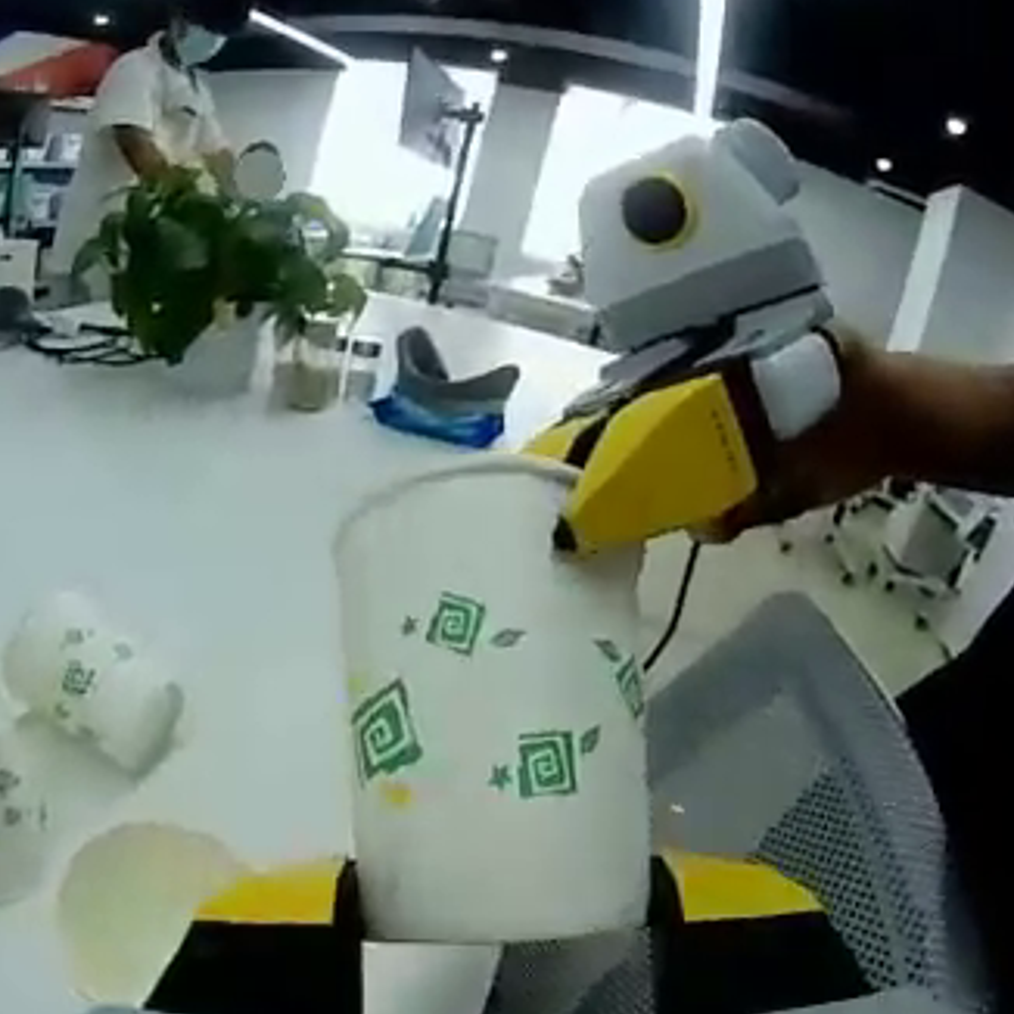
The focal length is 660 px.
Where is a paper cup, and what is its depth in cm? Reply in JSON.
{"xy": [496, 685], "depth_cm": 10.2}
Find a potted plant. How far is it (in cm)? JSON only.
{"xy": [206, 265], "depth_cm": 66.5}
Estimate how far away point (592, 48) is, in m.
3.977
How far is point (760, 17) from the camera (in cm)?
291.7
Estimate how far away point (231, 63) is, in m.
4.763
